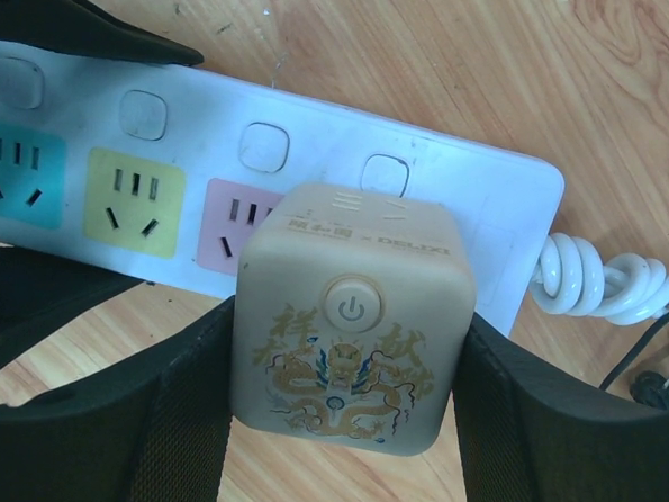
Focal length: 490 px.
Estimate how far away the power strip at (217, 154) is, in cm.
17.5
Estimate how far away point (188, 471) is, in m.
0.10
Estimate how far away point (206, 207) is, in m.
0.17
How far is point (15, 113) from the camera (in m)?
0.16
